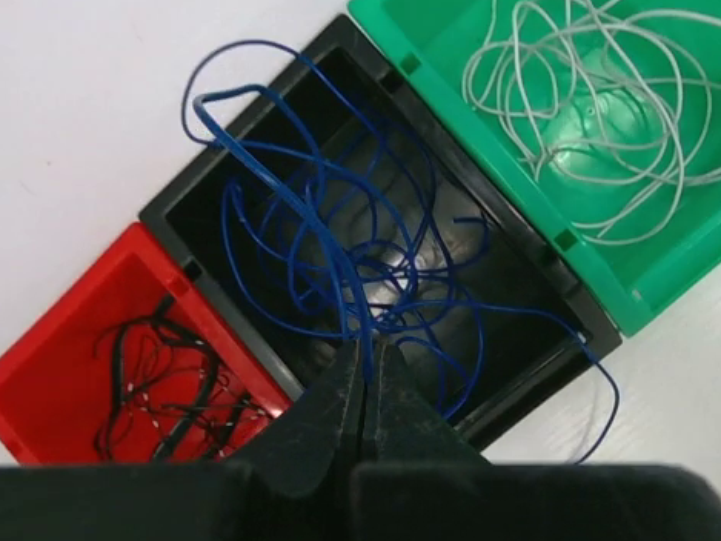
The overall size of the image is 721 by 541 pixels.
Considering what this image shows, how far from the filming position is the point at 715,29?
0.761 ft

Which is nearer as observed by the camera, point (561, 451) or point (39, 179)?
point (561, 451)

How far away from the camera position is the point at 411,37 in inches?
10.65

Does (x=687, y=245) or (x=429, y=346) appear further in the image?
(x=429, y=346)

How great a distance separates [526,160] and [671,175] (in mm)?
68

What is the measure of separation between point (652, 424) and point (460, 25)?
8.55 inches

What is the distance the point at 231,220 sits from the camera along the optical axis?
26.8 cm

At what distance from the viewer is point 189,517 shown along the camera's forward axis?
0.032 meters

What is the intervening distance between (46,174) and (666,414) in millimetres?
361

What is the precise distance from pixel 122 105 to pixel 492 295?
228 mm

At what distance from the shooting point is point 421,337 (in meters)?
0.306

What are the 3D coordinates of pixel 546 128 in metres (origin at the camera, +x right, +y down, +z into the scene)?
(0.089, -0.068, 0.284)

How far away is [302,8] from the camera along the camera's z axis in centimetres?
31.7

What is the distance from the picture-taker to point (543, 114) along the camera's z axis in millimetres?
274

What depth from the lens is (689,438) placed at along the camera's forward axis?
286 millimetres

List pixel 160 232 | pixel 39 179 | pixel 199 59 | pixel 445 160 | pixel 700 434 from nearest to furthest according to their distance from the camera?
1. pixel 445 160
2. pixel 160 232
3. pixel 700 434
4. pixel 199 59
5. pixel 39 179

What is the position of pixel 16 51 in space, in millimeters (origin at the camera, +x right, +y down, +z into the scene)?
(-195, -124, 355)

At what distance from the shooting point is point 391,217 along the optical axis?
1.003 ft

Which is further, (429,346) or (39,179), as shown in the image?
(39,179)

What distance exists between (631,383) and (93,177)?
0.311m

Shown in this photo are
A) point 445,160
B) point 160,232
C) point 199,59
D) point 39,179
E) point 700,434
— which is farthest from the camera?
point 39,179

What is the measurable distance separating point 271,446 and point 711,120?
0.272 meters

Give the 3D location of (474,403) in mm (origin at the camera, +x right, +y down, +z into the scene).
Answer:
(53, 62, 275)
